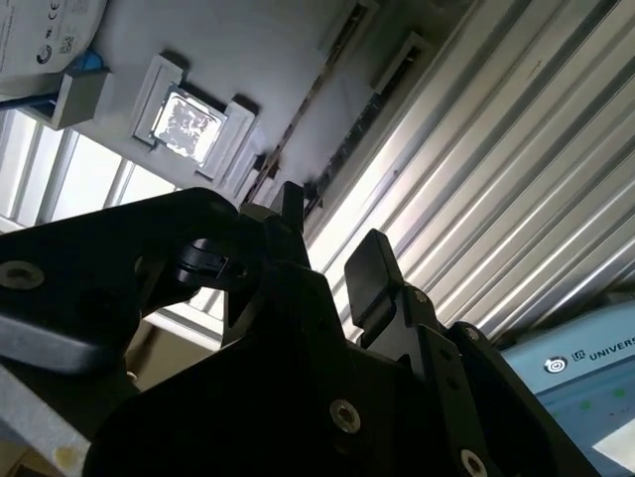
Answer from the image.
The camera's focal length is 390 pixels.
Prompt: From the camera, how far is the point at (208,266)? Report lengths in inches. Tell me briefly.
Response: The depth of the point at (208,266) is 3.8 inches.

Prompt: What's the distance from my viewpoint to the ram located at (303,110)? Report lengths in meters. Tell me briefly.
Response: The ram located at (303,110) appears at a camera distance of 0.240 meters.

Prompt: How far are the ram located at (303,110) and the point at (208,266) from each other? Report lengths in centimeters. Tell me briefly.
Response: Straight-line distance, the ram located at (303,110) to the point at (208,266): 16.7 centimeters.

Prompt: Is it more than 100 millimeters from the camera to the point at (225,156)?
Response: Yes

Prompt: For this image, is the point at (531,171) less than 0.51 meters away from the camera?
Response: Yes

